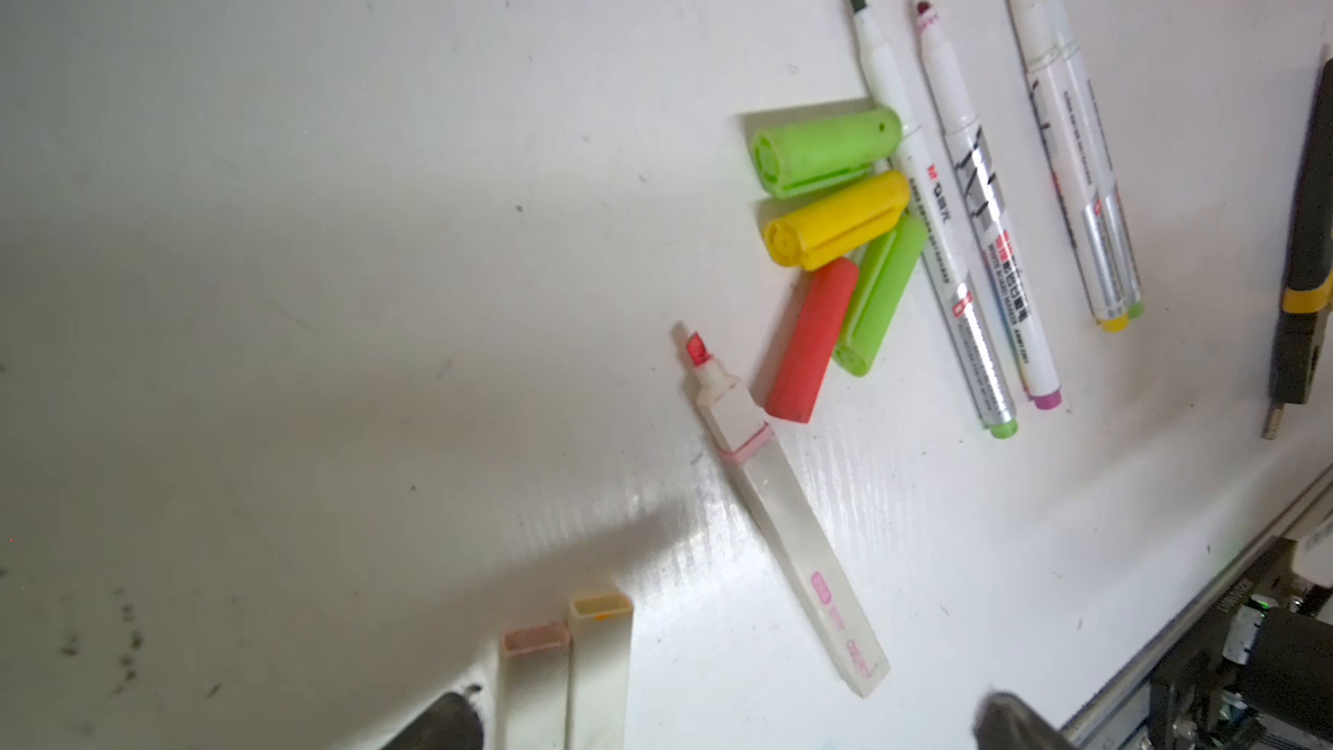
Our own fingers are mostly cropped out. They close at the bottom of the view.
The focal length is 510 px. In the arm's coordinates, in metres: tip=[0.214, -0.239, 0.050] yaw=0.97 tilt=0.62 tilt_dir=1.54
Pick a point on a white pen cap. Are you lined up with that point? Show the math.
White pen cap: pixel (1039, 15)
Where the gripper would land if lowered vertically: (643, 627)
Error right in the image ~ 0.127 m
Error up in the image ~ 0.158 m
Image right, in the arm's axes = (cos(yaw), sin(yaw)) = (cos(0.97), sin(0.97)) = (0.565, 0.825)
Image up, in the arm's axes = (-sin(yaw), cos(yaw)) = (-0.825, 0.565)
Move = error right * image right + error up * image up = 0.127 * (0.565, 0.825) + 0.158 * (-0.825, 0.565) = (-0.059, 0.194) m
New position = tip + move = (0.214, -0.239) + (-0.059, 0.194) = (0.155, -0.045) m
Distance to move = sqrt((-0.059)**2 + 0.194**2) = 0.203 m
Lined up (within 0.02 m)? 0.203 >= 0.02, so no
